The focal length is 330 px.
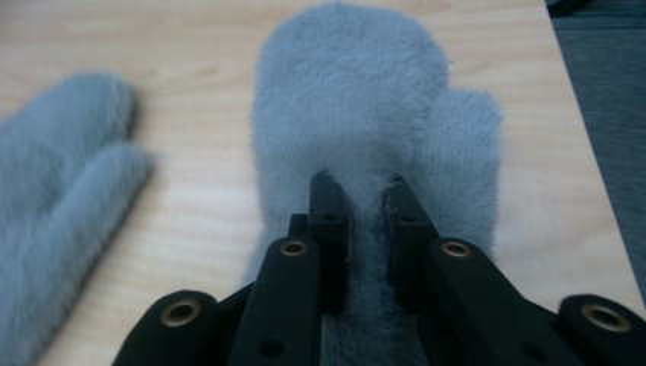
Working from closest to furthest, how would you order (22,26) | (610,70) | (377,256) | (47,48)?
(377,256)
(47,48)
(22,26)
(610,70)

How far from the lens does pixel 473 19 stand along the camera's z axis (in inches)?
8.99

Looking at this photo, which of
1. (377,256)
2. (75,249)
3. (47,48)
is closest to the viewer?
(377,256)

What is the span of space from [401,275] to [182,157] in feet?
0.55

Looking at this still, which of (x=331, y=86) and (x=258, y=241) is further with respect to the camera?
(x=258, y=241)

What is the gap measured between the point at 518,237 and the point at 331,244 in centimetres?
11.5

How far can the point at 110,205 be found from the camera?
0.17 metres

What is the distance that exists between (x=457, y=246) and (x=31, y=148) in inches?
8.84

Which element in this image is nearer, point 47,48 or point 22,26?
point 47,48

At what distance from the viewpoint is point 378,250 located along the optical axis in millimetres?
91

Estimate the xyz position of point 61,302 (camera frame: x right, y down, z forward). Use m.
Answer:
(-0.123, 0.057, 0.155)

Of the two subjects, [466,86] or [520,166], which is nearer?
[520,166]

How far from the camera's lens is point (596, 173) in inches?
6.36

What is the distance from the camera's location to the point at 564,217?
153mm

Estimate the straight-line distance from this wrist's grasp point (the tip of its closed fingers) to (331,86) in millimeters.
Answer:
42

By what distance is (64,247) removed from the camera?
0.16m

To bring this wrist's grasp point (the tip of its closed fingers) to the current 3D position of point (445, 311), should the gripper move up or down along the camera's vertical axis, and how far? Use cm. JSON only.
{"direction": "down", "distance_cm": 1.7}

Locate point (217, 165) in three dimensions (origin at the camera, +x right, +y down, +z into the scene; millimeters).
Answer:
(-62, -10, 195)

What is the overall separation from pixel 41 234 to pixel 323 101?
15.1 cm

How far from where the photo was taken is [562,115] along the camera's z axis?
0.18m

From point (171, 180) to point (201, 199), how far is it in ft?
0.08

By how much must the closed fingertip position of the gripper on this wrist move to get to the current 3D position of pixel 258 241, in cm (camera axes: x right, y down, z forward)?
(-4.1, 2.3, 5.6)

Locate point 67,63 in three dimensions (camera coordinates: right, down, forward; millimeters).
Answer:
(-208, -97, 268)

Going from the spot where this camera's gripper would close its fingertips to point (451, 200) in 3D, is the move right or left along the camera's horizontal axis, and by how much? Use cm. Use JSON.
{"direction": "right", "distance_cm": 3.4}

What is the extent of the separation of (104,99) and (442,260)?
218mm

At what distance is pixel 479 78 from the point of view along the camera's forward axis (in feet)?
0.66

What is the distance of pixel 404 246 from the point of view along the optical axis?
0.08 m
